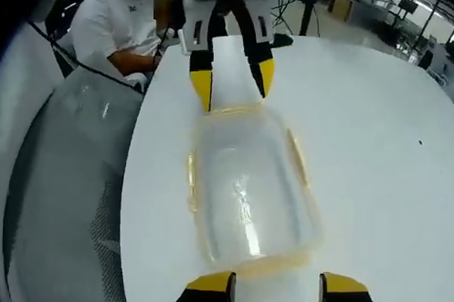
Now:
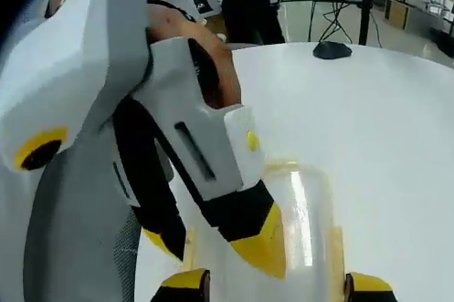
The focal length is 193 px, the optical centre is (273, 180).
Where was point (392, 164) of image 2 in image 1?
[328, 118]
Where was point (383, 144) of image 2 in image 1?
[319, 105]
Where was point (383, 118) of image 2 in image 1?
[318, 88]
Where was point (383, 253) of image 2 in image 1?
[332, 177]
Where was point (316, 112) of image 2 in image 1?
hidden
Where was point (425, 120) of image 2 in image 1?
[354, 90]
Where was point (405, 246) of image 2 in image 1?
[348, 172]
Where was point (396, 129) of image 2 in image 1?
[330, 95]
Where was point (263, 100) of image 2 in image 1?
[220, 79]
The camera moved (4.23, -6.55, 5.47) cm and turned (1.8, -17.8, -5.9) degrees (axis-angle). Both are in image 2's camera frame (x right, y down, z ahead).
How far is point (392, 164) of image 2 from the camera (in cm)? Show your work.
Match in image 1: (328, 118)
Lens distortion: too large to triangulate
Depth by eye ≈ 23.2 cm
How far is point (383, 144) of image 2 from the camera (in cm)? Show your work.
Match in image 1: (319, 105)
Lens distortion: too large to triangulate
Depth by eye ≈ 24.9 cm
